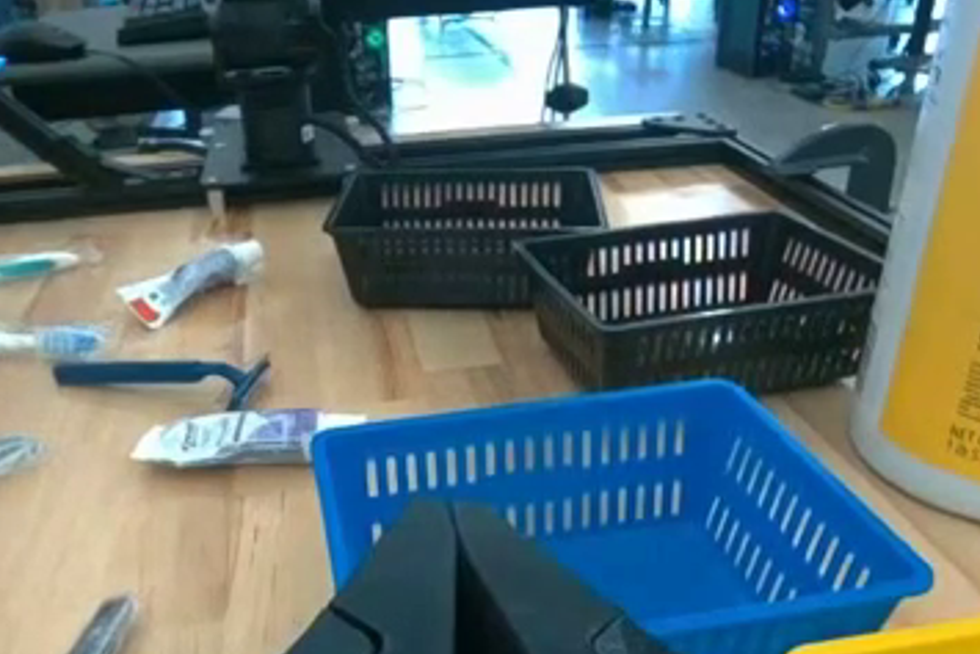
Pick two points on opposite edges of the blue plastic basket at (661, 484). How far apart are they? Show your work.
Real span: about 17.2 cm
Opposite edges: (340, 429), (916, 593)
Span in the image = sqrt((916 - 340)^2 + (593 - 429)^2) = 599 px
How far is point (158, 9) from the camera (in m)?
1.069
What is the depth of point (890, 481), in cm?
35.1
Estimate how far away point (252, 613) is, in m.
0.311
